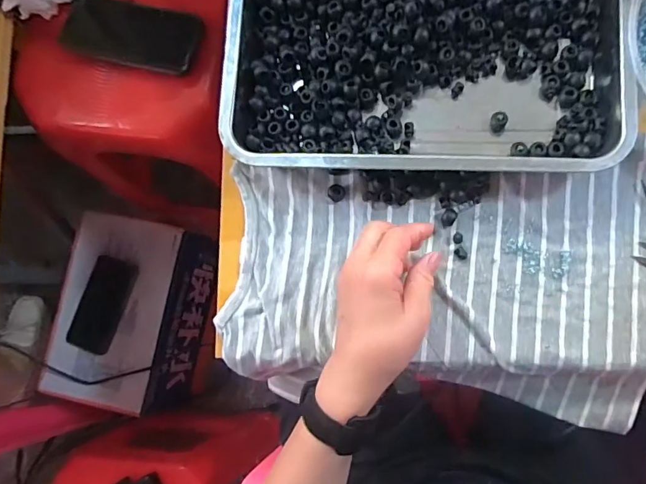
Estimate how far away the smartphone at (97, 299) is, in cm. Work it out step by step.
Edge pixels: (121, 259), (83, 351)
True size parallel to the image plane ~ 17.6 cm
Apparent size = sqrt((121 - 83)**2 + (351 - 259)**2) = 100 px
Focal length ~ 460 px
Depth = focal length * true size / apparent size = 460 * 17.6 / 100 = 81.0 cm
